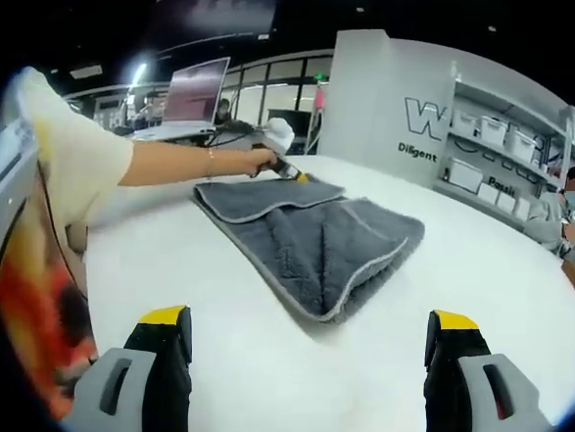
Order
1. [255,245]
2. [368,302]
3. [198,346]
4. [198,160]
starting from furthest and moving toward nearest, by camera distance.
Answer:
[198,160] → [255,245] → [368,302] → [198,346]

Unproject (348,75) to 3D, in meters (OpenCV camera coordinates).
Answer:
(0.806, -1.962, 2.314)

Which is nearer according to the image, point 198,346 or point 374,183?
point 198,346

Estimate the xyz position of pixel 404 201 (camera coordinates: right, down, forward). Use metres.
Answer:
(0.370, -0.048, 0.584)

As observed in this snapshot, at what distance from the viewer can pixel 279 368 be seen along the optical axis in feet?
0.429

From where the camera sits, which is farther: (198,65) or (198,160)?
(198,65)

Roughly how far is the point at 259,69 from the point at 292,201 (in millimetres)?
5188

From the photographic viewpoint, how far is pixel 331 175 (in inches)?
29.74

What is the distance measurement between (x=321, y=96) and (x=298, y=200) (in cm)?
263.6

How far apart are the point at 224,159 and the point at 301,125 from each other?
3.115 metres

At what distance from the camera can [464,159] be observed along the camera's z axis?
68.81 inches

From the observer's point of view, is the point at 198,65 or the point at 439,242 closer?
the point at 439,242

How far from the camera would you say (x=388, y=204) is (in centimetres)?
52.9

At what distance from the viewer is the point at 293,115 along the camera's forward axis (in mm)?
3331

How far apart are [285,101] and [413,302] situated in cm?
443.2

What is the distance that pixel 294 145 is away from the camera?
2.784 metres

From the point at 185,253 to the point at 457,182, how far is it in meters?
2.418

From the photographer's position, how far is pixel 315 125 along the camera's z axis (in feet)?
8.713

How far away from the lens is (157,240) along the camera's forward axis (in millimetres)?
258

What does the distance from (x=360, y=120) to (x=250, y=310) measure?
2837 mm

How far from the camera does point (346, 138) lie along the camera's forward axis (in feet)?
8.616

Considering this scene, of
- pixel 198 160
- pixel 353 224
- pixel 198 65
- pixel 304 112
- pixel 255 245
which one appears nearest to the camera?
pixel 255 245

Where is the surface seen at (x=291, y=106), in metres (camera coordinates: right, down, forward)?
(0.048, -2.226, 3.786)
